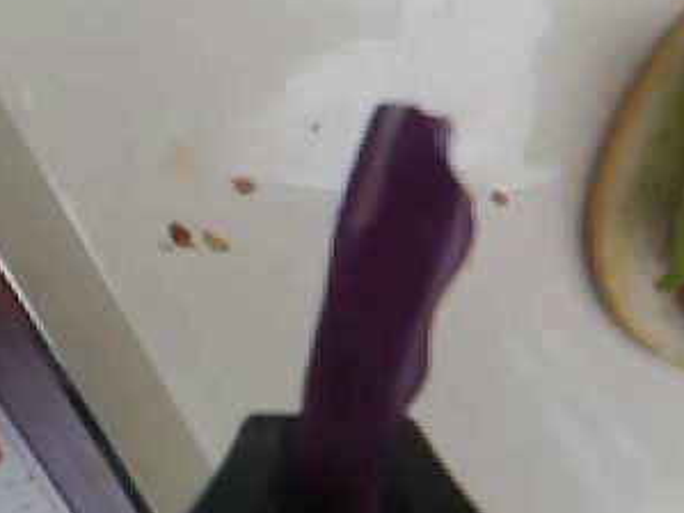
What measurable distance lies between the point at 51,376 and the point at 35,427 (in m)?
0.010

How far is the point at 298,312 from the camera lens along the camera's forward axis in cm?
22.2

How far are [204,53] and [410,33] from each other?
0.038 m

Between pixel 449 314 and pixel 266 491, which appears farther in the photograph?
pixel 449 314

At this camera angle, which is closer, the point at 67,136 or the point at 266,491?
the point at 266,491

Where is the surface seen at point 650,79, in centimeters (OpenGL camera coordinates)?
(5.7, 3.3, -20.7)

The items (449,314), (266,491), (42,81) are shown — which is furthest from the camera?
(449,314)

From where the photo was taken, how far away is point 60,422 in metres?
0.193

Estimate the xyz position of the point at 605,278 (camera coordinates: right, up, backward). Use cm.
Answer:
(5.2, -0.4, -22.1)

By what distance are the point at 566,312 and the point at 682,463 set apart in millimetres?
50

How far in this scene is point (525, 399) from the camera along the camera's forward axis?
23.9cm

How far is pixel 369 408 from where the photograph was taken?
10.6cm

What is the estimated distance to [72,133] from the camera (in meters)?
0.200

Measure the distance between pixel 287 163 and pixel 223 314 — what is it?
0.033m

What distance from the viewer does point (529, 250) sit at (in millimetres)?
226

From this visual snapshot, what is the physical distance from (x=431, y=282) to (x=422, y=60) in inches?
4.30

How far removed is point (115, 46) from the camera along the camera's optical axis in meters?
0.196

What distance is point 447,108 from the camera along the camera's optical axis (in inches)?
8.28

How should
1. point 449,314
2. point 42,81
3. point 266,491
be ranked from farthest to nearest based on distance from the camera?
1. point 449,314
2. point 42,81
3. point 266,491

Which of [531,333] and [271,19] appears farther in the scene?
[531,333]

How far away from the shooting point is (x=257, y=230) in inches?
8.41

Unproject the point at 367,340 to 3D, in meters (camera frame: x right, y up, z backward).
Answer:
(0.002, -0.008, -0.105)
